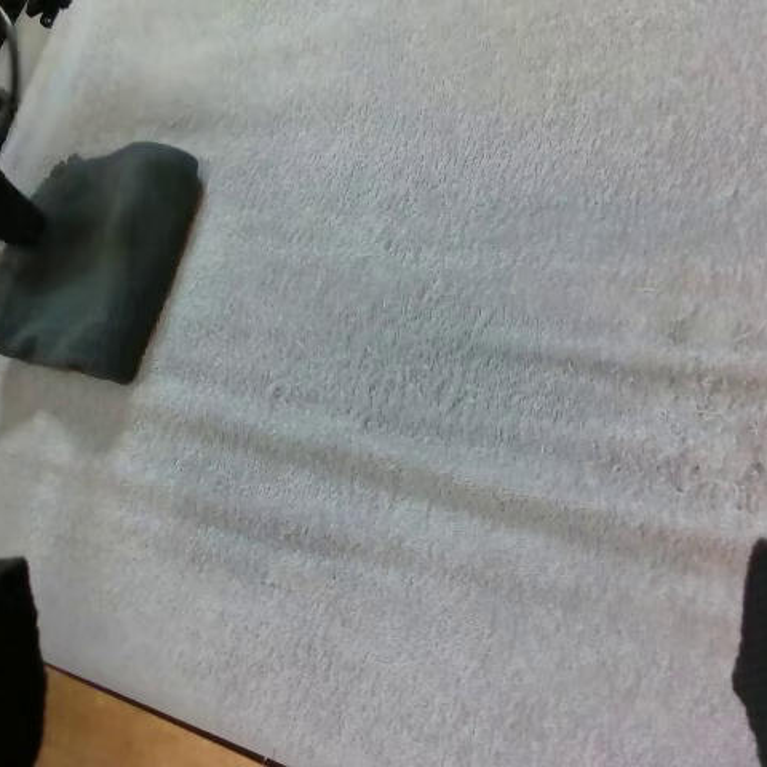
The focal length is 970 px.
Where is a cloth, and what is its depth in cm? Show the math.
Position in the image: (74, 302)
Opposite edges: (47, 365), (137, 144)
Span in pixels = √((137 − 47)² + (365 − 144)²) = 239 px
Actual span ≈ 14.4 cm
Depth = focal length × actual span / span in pixels = 970 × 14.4 / 239 = 58.4 cm
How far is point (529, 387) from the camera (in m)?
0.412
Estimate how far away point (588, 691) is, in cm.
35.4
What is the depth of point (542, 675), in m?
0.366
